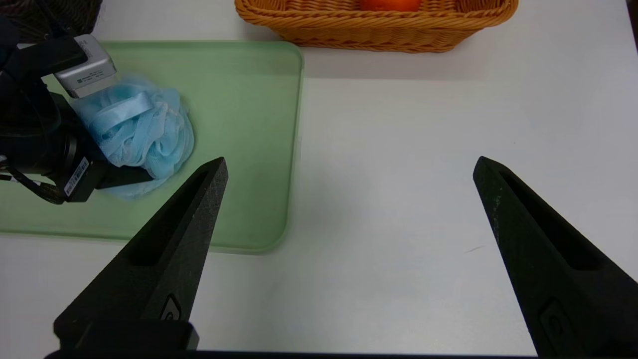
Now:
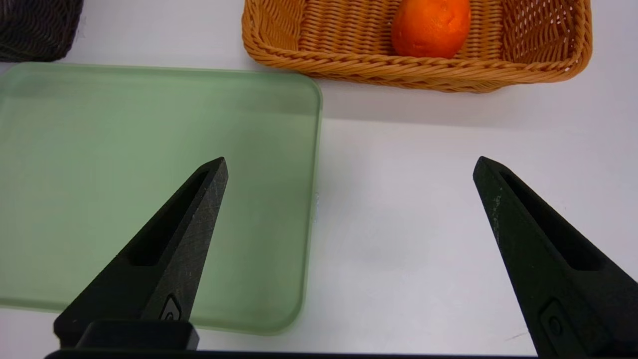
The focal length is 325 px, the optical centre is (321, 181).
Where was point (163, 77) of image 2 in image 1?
[170, 49]
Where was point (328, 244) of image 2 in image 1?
[309, 179]
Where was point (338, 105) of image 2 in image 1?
[319, 68]
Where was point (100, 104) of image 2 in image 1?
[116, 73]
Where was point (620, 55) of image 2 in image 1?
[559, 18]
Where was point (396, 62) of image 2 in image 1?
[358, 15]
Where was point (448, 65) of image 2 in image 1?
[401, 16]
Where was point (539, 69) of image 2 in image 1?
[475, 16]
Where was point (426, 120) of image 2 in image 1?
[394, 76]
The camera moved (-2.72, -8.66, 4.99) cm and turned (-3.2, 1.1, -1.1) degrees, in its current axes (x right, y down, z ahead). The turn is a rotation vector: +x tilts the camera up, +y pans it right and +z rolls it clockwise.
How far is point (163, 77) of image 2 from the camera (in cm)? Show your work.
Match in image 1: (170, 49)
Lens distortion: small
With the camera's turn undone = (170, 49) rotated by (3.2, -1.1, 1.1) degrees = (161, 23)
Parallax in y = 23 - 77 = -54 px
Pixels from centre = 23 - 181 = -158 px
Depth = (focal length * move down - pixels from centre * move ahead) / parallax = (325 * (-8.66) - (-158) * 4.99) / (-54) = (-2814.5 - (-788.42)) / (-54) = -2026.08 / (-54) = 37.5 cm
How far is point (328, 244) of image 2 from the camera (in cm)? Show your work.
Match in image 1: (309, 179)
Lens distortion: small
With the camera's turn undone = (309, 179) rotated by (3.2, -1.1, 1.1) degrees = (303, 161)
Parallax in y = 161 - 244 = -83 px
Pixels from centre = 161 - 181 = -20 px
Depth = (focal length * move down - pixels from centre * move ahead) / parallax = (325 * (-8.66) - (-20) * 4.99) / (-83) = (-2814.5 - (-99.8)) / (-83) = -2714.7 / (-83) = 32.7 cm
